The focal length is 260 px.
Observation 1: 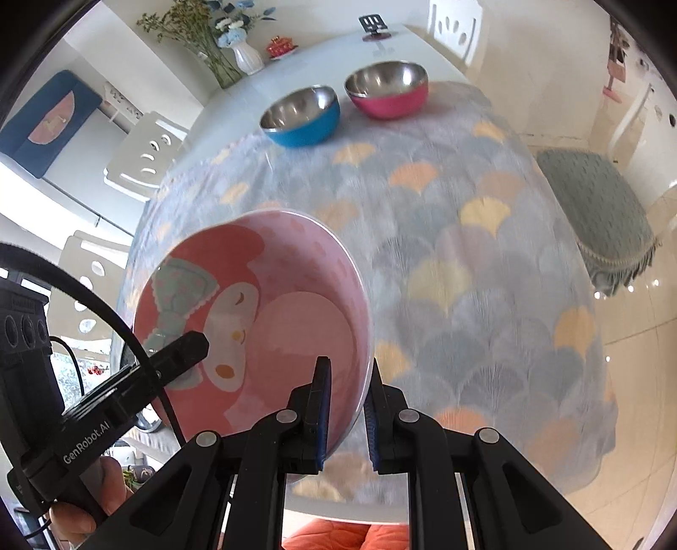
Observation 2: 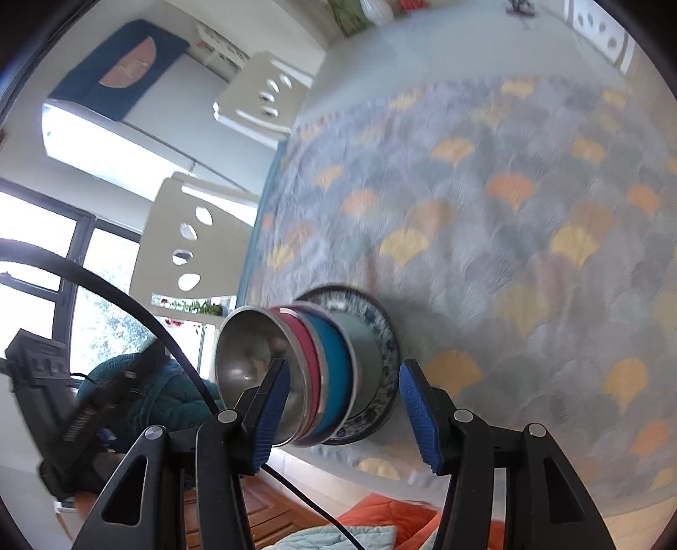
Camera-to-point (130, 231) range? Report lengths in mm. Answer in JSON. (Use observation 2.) {"result_mm": 1117}
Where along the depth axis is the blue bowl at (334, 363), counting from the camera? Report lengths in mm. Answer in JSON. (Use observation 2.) {"result_mm": 192}
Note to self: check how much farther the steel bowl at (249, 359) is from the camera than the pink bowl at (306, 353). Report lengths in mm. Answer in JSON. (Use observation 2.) {"result_mm": 55}
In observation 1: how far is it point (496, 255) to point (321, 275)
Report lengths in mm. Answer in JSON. {"result_mm": 170}
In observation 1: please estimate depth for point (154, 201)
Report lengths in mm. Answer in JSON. {"result_mm": 487}
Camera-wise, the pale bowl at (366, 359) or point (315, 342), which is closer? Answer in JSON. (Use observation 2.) {"result": "point (315, 342)"}
